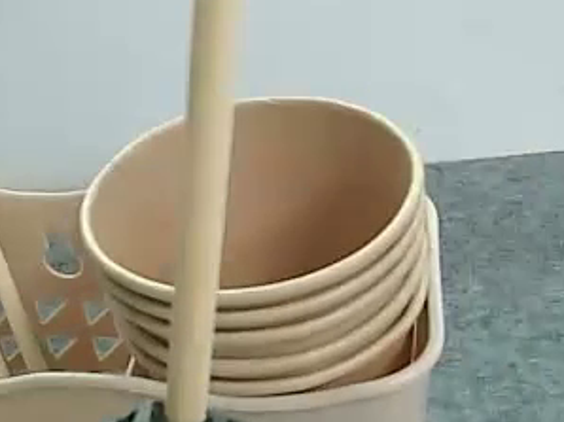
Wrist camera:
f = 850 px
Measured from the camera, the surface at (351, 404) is 17.3 cm away.
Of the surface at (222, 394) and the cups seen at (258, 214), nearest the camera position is the surface at (222, 394).
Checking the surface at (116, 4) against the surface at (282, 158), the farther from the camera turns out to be the surface at (116, 4).
